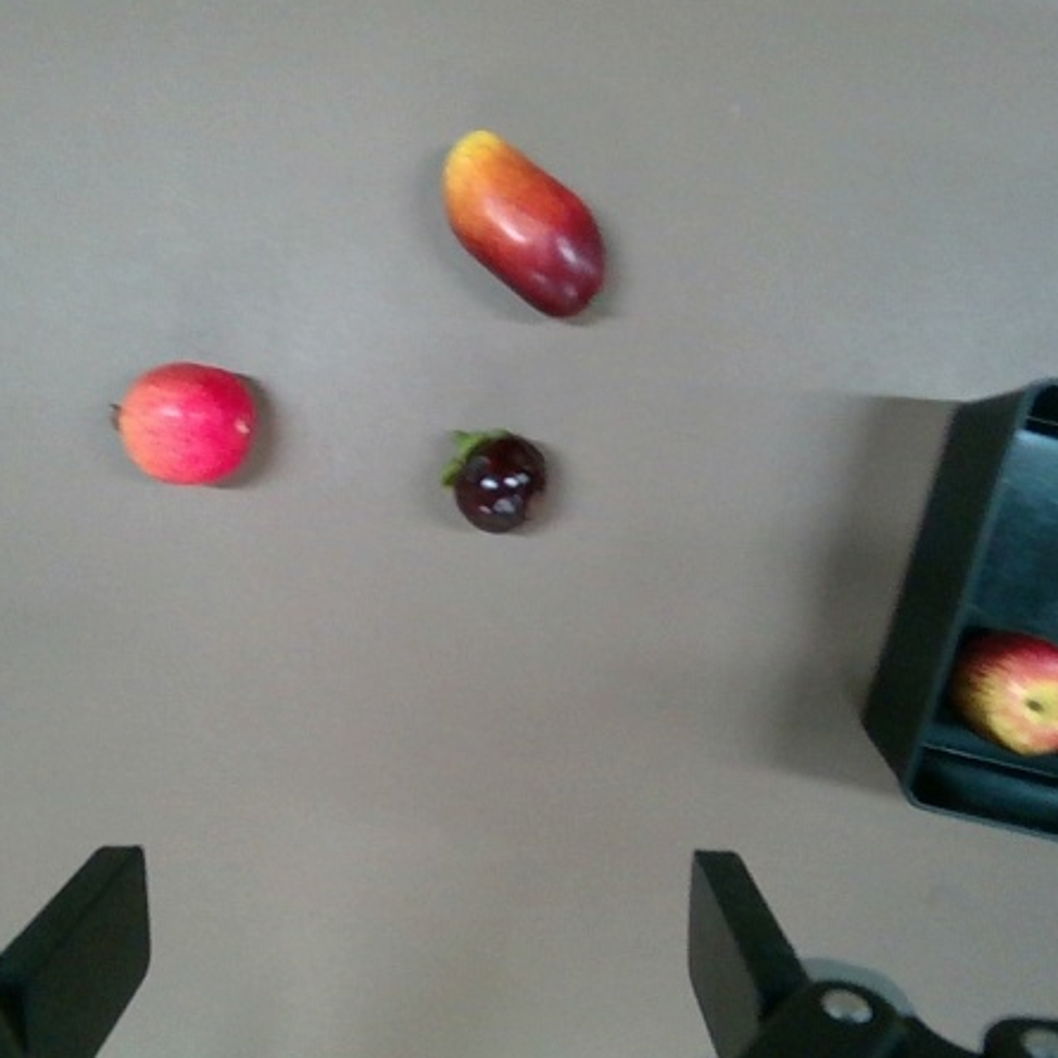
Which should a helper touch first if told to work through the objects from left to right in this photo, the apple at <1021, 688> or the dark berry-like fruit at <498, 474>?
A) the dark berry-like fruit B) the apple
A)
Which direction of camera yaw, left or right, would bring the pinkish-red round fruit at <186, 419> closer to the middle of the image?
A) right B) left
B)
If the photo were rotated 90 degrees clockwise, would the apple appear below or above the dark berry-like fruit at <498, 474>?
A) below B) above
A)
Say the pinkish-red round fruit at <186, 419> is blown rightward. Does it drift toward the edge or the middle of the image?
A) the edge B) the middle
B)
